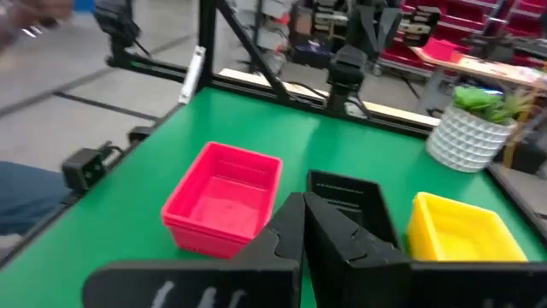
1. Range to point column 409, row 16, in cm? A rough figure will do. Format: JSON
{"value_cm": 41}
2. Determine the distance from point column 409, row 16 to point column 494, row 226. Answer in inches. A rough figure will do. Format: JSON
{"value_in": 13}
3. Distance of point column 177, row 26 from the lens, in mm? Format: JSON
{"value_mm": 3413}
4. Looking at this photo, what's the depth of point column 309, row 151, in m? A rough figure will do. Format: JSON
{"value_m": 0.56}
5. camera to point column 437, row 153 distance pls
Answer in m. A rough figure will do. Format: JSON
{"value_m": 0.62}
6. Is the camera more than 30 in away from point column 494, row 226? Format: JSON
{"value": false}
